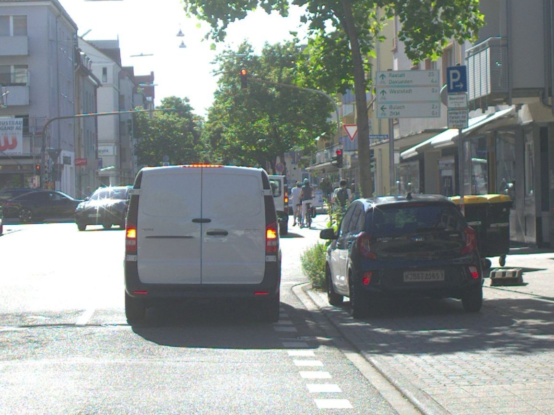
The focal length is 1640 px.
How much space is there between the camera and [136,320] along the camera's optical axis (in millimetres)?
19990

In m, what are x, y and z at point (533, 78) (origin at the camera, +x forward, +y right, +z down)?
(34.16, 5.28, -2.66)

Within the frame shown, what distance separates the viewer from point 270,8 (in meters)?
29.2

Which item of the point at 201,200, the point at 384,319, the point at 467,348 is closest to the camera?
the point at 467,348

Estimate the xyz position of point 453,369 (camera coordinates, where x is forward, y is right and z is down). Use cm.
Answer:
(1455, 155, 142)

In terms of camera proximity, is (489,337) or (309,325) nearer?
(489,337)

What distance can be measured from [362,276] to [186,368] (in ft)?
20.5

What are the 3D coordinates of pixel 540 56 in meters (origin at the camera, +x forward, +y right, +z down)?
(34.15, 5.43, -3.10)

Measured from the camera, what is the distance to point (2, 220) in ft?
190

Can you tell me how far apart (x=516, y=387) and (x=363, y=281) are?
24.0ft

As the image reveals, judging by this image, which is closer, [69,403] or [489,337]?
[69,403]

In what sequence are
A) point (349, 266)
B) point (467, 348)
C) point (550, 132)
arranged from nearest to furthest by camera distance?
1. point (467, 348)
2. point (349, 266)
3. point (550, 132)

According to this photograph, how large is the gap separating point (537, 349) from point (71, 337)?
16.7ft

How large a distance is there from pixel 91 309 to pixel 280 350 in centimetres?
548

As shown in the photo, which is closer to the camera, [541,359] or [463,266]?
[541,359]

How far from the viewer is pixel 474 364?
48.9ft

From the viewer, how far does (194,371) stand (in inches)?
568

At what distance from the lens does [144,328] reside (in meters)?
19.2

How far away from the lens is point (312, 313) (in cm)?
2168

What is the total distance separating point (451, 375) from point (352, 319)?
6.58m

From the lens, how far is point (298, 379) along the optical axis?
13.9m

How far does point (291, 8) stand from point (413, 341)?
40.5 feet

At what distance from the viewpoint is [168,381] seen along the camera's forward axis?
44.9 ft
